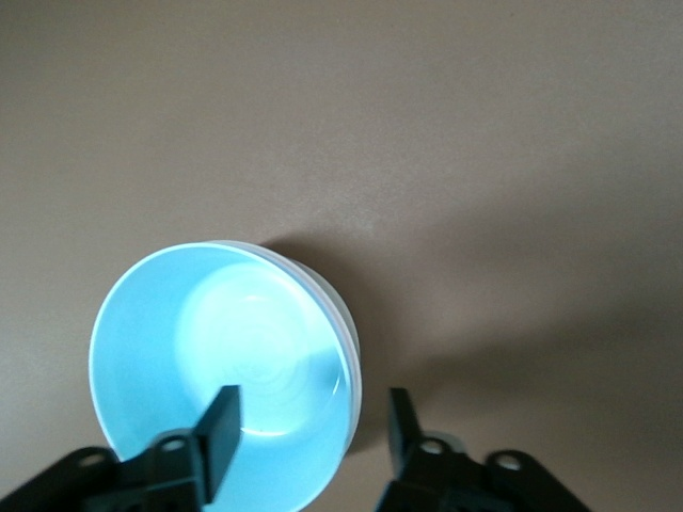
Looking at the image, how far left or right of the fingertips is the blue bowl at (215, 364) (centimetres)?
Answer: 5.5 cm left
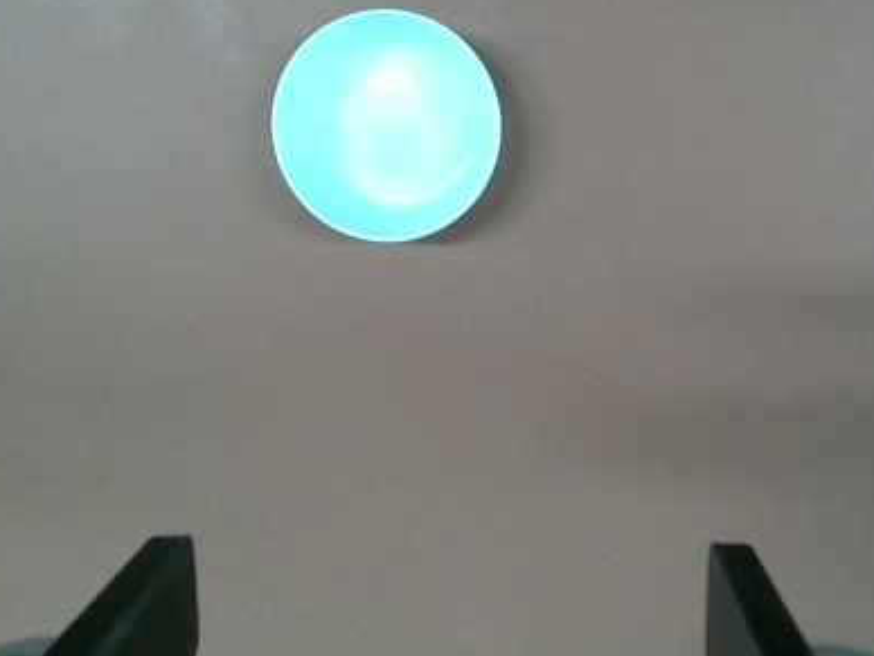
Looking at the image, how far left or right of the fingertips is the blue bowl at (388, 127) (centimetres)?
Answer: 5.8 cm left
